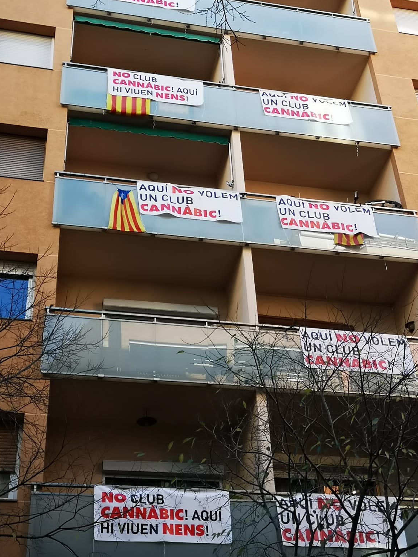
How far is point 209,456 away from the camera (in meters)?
13.7

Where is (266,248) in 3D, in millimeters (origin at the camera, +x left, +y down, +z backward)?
(-1185, -629, -15917)

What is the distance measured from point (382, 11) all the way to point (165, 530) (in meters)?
15.2

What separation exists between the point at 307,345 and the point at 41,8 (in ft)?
33.8

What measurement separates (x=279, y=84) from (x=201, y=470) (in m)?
10.7

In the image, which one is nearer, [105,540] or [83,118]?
[105,540]

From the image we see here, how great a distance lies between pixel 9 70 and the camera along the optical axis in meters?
16.7

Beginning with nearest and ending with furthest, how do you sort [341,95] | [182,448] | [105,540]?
[105,540] → [182,448] → [341,95]

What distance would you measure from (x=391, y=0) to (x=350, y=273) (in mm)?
8977

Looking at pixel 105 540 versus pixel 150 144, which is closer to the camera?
pixel 105 540

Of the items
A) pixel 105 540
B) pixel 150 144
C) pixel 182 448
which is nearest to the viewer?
pixel 105 540

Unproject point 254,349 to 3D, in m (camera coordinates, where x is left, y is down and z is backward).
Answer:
(-0.79, 1.23, -13.46)

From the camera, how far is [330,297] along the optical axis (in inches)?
677

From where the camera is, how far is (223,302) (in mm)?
16705

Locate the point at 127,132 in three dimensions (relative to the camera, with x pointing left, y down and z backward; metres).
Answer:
(1.82, -3.25, -17.03)

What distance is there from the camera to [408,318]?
16615mm

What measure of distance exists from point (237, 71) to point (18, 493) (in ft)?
40.0

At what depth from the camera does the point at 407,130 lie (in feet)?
60.5

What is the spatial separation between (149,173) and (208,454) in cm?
682

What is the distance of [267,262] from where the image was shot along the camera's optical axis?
16.4m

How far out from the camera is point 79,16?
59.7 feet

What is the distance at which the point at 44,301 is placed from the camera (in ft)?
44.9

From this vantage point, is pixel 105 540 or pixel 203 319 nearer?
pixel 105 540
